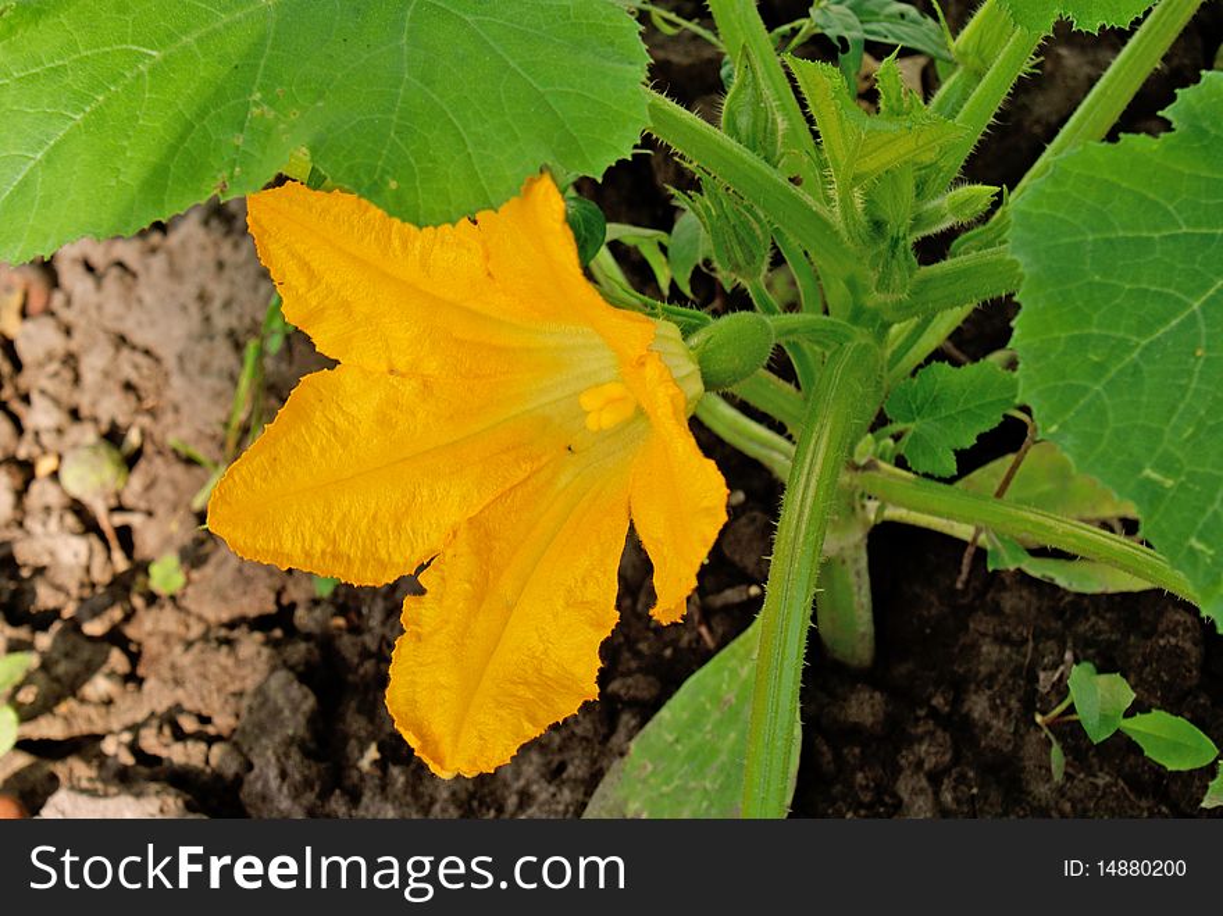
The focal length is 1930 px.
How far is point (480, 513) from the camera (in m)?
0.493
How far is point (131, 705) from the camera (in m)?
0.710
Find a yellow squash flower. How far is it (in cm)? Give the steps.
Location: (471, 456)
Endpoints: (355, 198), (563, 715)
Apparent size = √((563 − 355)² + (715 − 198)²) = 557 px
Physical size ≈ 13.9 cm
Distance = focal length × physical size ÷ apparent size = 1930 × 13.9 ÷ 557 = 48.2 cm
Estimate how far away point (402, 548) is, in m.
0.489
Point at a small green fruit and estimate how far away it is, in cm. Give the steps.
Location: (733, 349)
Endpoints: (701, 371), (770, 324)
Apparent size = √((770 − 701)² + (371 − 324)²) = 83 px
Physical size ≈ 2.1 cm
Distance = focal length × physical size ÷ apparent size = 1930 × 2.1 ÷ 83 = 48.8 cm
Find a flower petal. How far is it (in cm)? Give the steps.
Location: (437, 285)
Endpoints: (259, 255), (651, 327)
Apparent size = √((651 − 259)² + (327 − 255)²) = 399 px
Physical size ≈ 9.8 cm
Distance = focal length × physical size ÷ apparent size = 1930 × 9.8 ÷ 399 = 47.4 cm
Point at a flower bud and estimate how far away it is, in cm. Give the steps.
Location: (751, 114)
Endpoints: (740, 57), (767, 161)
Apparent size = √((767 − 740)² + (161 − 57)²) = 107 px
Physical size ≈ 2.8 cm
Distance = focal length × physical size ÷ apparent size = 1930 × 2.8 ÷ 107 = 50.5 cm
